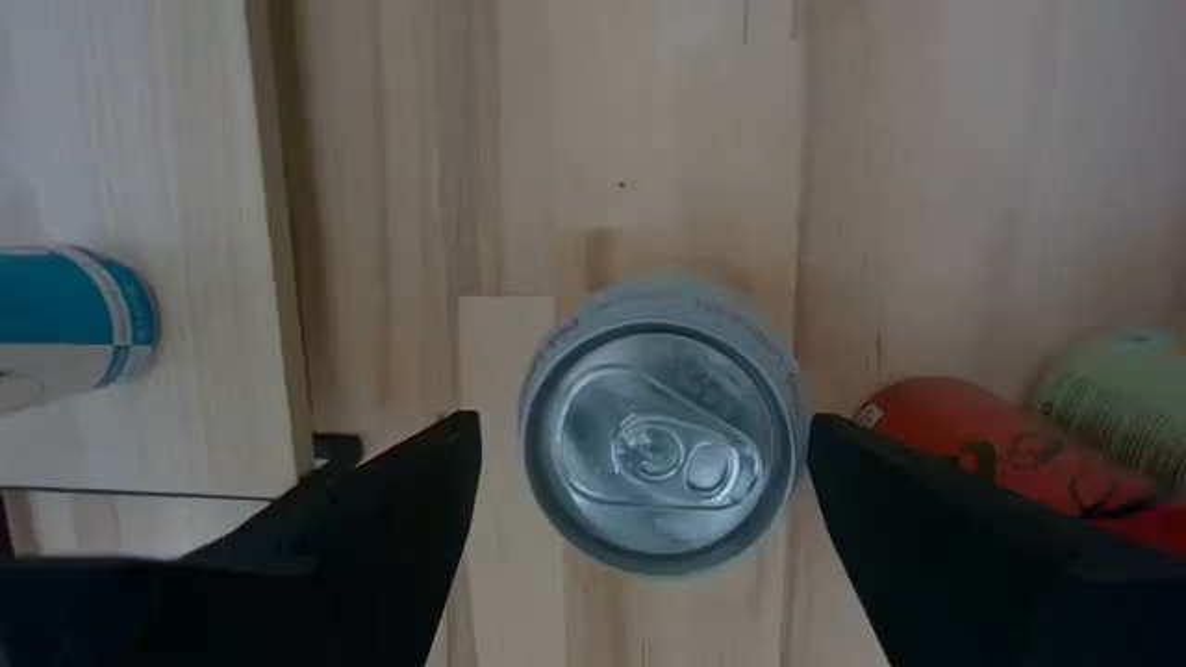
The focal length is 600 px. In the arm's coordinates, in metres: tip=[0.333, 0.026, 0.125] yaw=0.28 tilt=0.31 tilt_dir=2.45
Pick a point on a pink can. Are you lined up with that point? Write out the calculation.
Pink can: at (662, 425)
Where the gripper would land: (657, 430)
Offset right in the picture ≈ 0.001 m
Offset up in the picture ≈ 0.001 m
Picture right, in the arm's axes = (cos(yaw), sin(yaw)) = (cos(0.28), sin(0.28)) = (0.961, 0.276)
Picture up, in the arm's axes = (-sin(yaw), cos(yaw)) = (-0.276, 0.961)
Move = offset right × picture right + offset up × picture up = 0.001 × (0.961, 0.276) + 0.001 × (-0.276, 0.961) = (0.001, 0.001) m
Goal = tip + move = (0.333, 0.026) + (0.001, 0.001) = (0.334, 0.027) m
Distance to move = √(0.001² + 0.001²) = 0.001 m
Lined up (within 0.02 m)? 0.001 < 0.02, so yes
